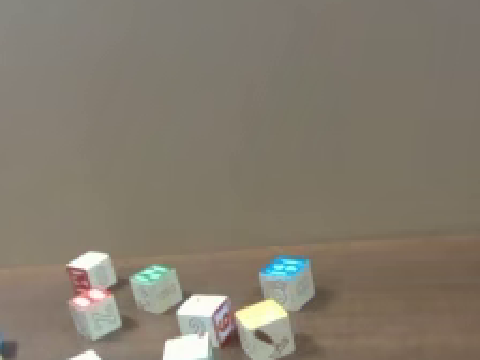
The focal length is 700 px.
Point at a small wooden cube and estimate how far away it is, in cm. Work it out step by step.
Position in the image: (264, 318)
Endpoints: (257, 305), (274, 358)
Size in the image = sqrt((274 - 257)**2 + (358 - 305)**2) = 56 px
Real size ~ 3.8 cm
Distance from the camera = focal length * real size / size in the image = 700 * 3.8 / 56 = 47.5 cm
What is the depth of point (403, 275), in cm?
54.0
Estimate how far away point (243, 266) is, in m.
0.63
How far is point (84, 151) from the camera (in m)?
0.67
